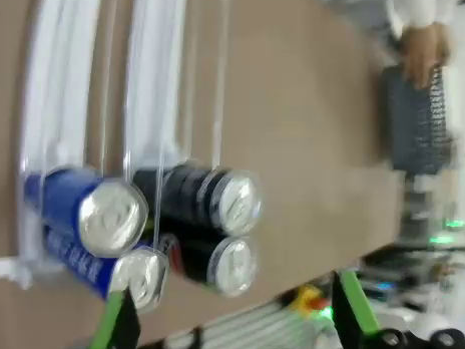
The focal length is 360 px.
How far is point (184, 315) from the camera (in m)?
0.478
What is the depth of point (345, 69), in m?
0.751
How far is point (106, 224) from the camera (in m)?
0.227
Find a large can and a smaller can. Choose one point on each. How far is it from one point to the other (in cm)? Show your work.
Large can: at (102, 212), depth: about 22.5 cm
Smaller can: at (218, 262), depth: about 29.8 cm
Difference across the image: about 8.9 cm
Depth difference = 29.8 - 22.5 = 7.3 cm
Straight-line distance = sqrt(difference across the image^2 + depth difference^2) = sqrt(8.9^2 + 7.3^2) = 11.5 cm
